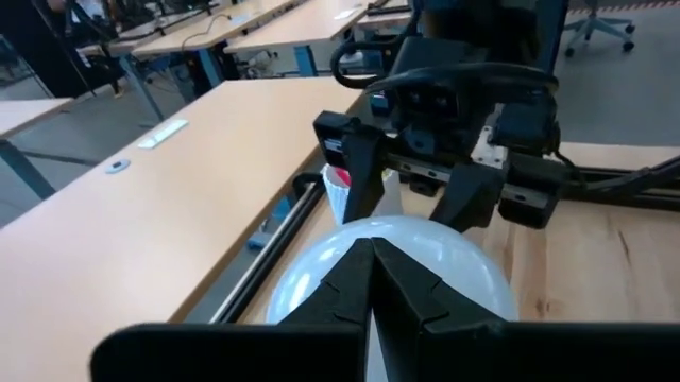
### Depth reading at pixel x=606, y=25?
2.82 m

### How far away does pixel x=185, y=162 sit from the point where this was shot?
0.97 m

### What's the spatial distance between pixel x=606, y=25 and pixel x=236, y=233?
3.53 m

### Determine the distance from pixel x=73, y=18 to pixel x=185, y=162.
3.11 m

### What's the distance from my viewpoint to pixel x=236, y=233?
0.69 m

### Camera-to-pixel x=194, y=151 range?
1.02 m

